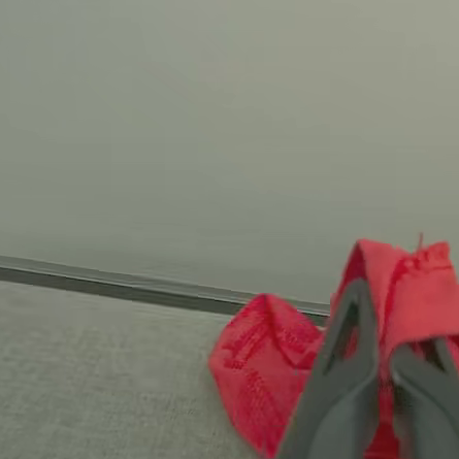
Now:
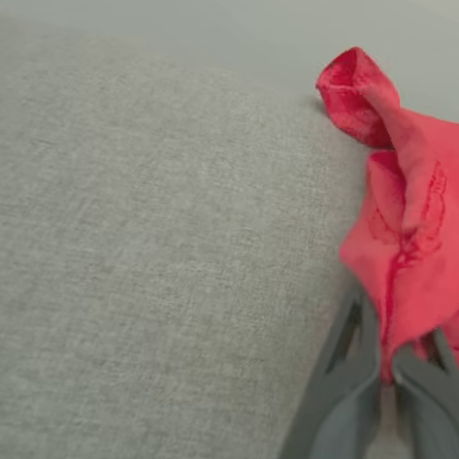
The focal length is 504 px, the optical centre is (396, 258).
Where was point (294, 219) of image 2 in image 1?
out of view
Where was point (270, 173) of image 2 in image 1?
out of view
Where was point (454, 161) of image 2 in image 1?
out of view
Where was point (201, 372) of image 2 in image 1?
out of view
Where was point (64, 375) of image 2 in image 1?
out of view
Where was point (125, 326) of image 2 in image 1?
out of view
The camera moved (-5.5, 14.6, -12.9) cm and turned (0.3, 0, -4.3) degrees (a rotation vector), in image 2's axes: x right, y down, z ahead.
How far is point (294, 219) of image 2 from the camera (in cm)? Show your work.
Same point in image 1: out of view, so can't triangulate
Estimated depth ≈ 21.0 cm
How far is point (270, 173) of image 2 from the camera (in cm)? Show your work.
Same point in image 1: out of view, so can't triangulate
Estimated depth ≈ 23.0 cm
